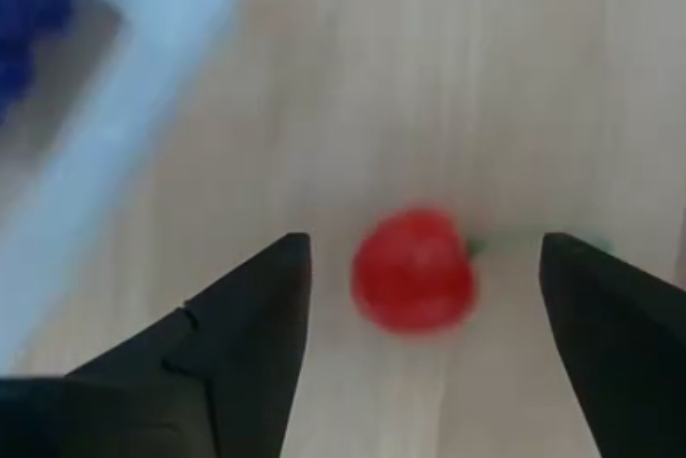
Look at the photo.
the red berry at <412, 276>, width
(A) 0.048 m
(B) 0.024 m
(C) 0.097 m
B
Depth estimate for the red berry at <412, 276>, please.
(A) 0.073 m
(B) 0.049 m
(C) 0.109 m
C
